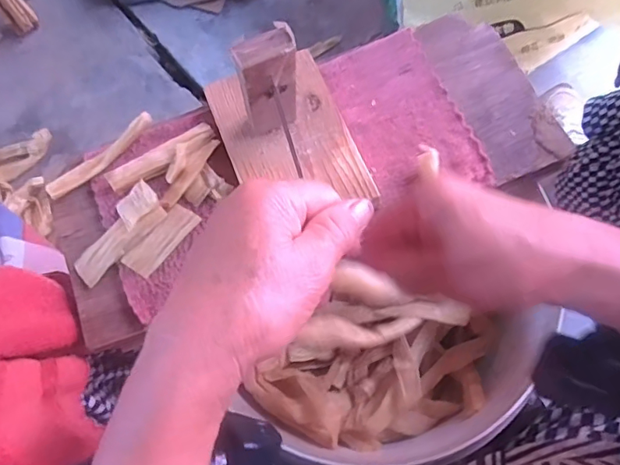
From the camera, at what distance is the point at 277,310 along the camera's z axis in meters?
0.212

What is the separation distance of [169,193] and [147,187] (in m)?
0.017

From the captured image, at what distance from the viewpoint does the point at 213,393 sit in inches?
8.15

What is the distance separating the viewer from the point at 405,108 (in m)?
0.410

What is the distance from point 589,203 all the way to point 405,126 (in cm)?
27.7

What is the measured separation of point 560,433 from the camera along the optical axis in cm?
36.6

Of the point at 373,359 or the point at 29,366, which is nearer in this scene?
the point at 29,366

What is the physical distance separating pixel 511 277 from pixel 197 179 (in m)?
0.244

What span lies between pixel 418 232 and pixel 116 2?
0.818 metres

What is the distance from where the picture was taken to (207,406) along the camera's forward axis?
0.207 metres

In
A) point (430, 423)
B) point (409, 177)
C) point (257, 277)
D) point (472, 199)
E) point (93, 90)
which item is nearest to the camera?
point (257, 277)

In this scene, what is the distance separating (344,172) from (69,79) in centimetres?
64.2

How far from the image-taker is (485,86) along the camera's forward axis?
0.410 m

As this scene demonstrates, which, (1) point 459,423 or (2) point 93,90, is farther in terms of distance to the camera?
(2) point 93,90

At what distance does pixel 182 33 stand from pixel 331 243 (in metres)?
0.735

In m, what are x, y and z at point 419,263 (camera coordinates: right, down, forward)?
(0.056, 0.016, 0.262)

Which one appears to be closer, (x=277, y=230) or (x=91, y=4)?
(x=277, y=230)

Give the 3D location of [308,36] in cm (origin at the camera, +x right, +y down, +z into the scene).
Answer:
(-0.3, -31.8, 83.1)

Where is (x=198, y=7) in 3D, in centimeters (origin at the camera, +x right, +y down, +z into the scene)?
(-18.9, -38.0, 86.8)

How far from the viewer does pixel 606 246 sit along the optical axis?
23.4cm

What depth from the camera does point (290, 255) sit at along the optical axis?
219mm

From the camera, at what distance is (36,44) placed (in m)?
0.849

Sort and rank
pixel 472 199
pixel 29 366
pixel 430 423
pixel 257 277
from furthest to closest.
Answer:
pixel 430 423
pixel 29 366
pixel 472 199
pixel 257 277
